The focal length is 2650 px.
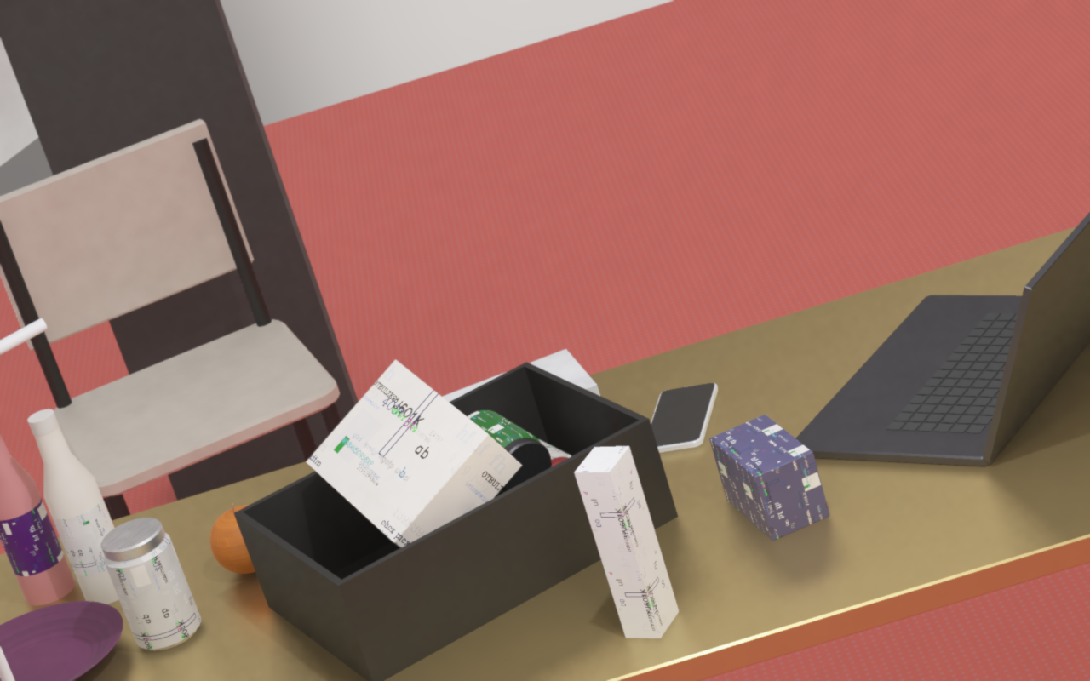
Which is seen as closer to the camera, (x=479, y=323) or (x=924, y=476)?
(x=924, y=476)

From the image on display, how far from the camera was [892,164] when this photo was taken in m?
5.818

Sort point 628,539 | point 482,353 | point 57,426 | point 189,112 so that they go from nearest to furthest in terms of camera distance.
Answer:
point 628,539 < point 57,426 < point 189,112 < point 482,353

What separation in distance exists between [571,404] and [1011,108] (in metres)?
3.239

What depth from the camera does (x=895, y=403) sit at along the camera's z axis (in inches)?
113.26

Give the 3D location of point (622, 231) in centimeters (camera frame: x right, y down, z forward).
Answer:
(17.4, -24.2, 590.3)

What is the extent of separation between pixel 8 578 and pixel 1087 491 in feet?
4.224

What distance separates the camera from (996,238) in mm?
5311

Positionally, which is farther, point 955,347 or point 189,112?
point 189,112

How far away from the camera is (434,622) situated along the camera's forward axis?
8.804 ft

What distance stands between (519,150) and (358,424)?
3821 millimetres

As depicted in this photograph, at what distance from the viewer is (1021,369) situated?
2.672m

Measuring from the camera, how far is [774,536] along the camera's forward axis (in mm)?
2702

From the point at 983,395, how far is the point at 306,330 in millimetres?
2508

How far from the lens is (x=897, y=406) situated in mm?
2868

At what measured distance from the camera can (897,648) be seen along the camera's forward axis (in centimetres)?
405.6

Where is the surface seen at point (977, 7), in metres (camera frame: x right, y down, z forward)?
(1.076, -0.830, 6.592)
